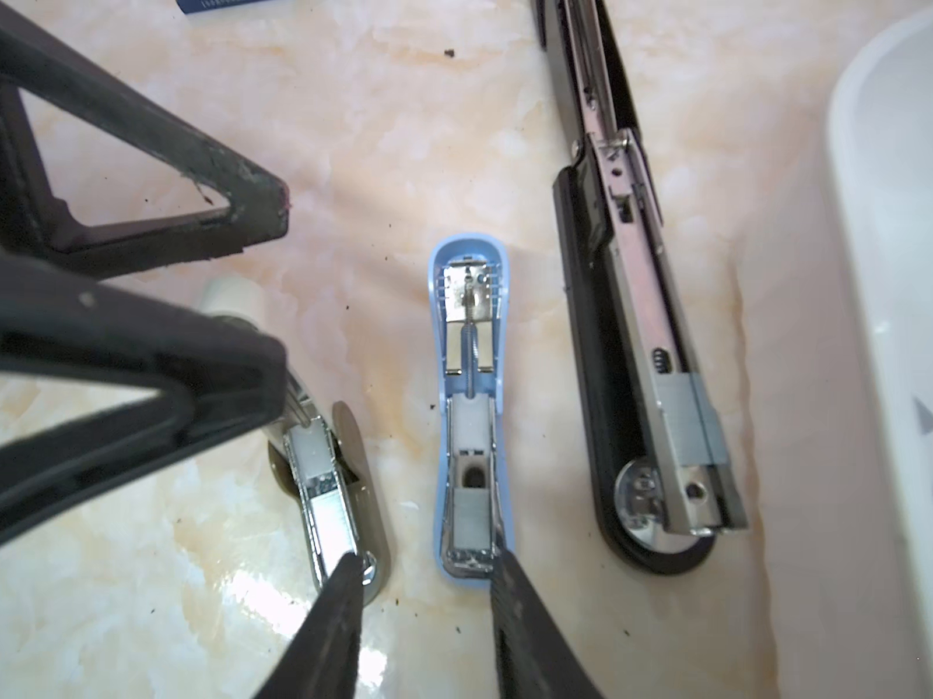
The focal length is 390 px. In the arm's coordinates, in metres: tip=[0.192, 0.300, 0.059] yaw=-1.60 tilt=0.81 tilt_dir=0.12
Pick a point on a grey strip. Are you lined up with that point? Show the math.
Grey strip: pixel (466, 514)
Where the gripper would land if lowered vertically: (438, 549)
Gap right in the image ≈ 0.010 m
Gap up in the image ≈ 0.010 m
Image right, in the arm's axes = (cos(yaw), sin(yaw)) = (cos(-1.60), sin(-1.60)) = (-0.029, -1.000)
Image up, in the arm's axes = (-sin(yaw), cos(yaw)) = (1.000, -0.029)
Move = gap right · image right + gap up · image up = 0.010 · (-0.029, -1.000) + 0.010 · (1.000, -0.029) = (0.010, -0.010) m
Goal = tip + move = (0.192, 0.300) + (0.010, -0.010) = (0.202, 0.290) m
Distance to move = √(0.010² + (-0.010)²) = 0.014 m
Lined up (within 0.02 m)? 0.014 < 0.02, so yes
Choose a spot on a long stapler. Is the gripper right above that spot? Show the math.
Long stapler: pixel (649, 363)
Where the gripper would land if lowered vertically: (438, 549)
Gap right in the image ≈ 0.069 m
Gap up in the image ≈ 0.053 m
Image right, in the arm's axes = (cos(yaw), sin(yaw)) = (cos(-1.60), sin(-1.60)) = (-0.029, -1.000)
Image up, in the arm's axes = (-sin(yaw), cos(yaw)) = (1.000, -0.029)
Move = gap right · image right + gap up · image up = 0.069 · (-0.029, -1.000) + 0.053 · (1.000, -0.029) = (0.051, -0.071) m
Goal = tip + move = (0.192, 0.300) + (0.051, -0.071) = (0.243, 0.229) m
Distance to move = √(0.051² + (-0.071)²) = 0.087 m
Lined up (within 0.02 m)? 0.087 ≥ 0.02, so no
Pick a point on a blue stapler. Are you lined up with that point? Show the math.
Blue stapler: pixel (466, 411)
Where the gripper would land if lowered vertically: (438, 549)
Gap right in the image ≈ 0.012 m
Gap up in the image ≈ 0.043 m
Image right, in the arm's axes = (cos(yaw), sin(yaw)) = (cos(-1.60), sin(-1.60)) = (-0.029, -1.000)
Image up, in the arm's axes = (-sin(yaw), cos(yaw)) = (1.000, -0.029)
Move = gap right · image right + gap up · image up = 0.012 · (-0.029, -1.000) + 0.043 · (1.000, -0.029) = (0.043, -0.013) m
Goal = tip + move = (0.192, 0.300) + (0.043, -0.013) = (0.235, 0.287) m
Distance to move = √(0.043² + (-0.013)²) = 0.045 m
Lined up (within 0.02 m)? 0.045 ≥ 0.02, so no
